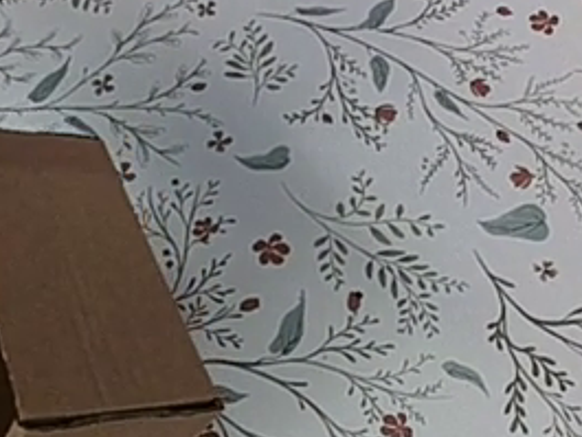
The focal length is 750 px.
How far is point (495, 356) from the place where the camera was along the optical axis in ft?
1.08

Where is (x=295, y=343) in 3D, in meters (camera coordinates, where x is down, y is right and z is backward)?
(0.058, 0.002, -0.345)

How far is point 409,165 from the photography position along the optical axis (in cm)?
37.3

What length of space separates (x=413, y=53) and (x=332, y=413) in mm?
197

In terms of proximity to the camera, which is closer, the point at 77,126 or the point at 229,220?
the point at 229,220

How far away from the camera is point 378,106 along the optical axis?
39.0cm

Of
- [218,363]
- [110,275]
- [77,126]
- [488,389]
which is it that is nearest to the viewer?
[110,275]

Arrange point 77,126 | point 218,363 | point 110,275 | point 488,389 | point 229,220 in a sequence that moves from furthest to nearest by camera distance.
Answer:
point 77,126 > point 229,220 > point 218,363 > point 488,389 > point 110,275

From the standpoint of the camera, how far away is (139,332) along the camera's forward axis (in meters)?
0.20

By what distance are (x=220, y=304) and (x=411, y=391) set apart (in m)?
0.10

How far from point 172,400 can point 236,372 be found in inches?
6.07

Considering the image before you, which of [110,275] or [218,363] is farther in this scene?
[218,363]

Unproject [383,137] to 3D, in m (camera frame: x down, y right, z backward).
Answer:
(-0.042, 0.047, -0.382)

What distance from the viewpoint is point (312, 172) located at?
379 millimetres

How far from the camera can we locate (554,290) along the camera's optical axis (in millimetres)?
338

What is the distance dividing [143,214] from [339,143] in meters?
0.11

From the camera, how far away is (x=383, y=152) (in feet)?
1.24

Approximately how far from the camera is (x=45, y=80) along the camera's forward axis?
428 mm

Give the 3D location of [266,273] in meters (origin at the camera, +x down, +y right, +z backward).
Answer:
(0.026, -0.012, -0.360)

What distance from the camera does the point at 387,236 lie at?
1.181 feet

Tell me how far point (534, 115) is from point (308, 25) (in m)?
0.14

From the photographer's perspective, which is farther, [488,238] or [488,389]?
[488,238]

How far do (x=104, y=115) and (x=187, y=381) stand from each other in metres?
0.25
